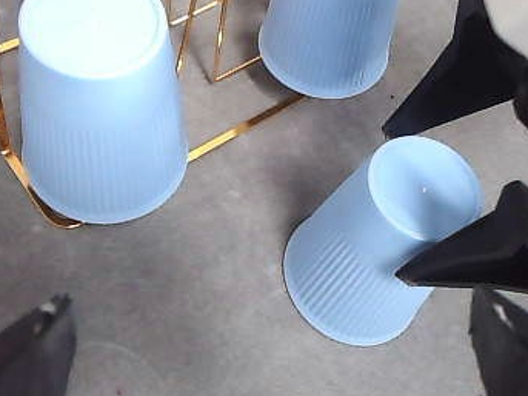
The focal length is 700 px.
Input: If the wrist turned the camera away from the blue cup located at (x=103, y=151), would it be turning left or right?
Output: right
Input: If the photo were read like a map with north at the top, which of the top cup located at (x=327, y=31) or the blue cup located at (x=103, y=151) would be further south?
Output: the blue cup
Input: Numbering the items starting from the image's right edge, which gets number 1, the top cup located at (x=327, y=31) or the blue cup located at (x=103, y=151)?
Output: the top cup
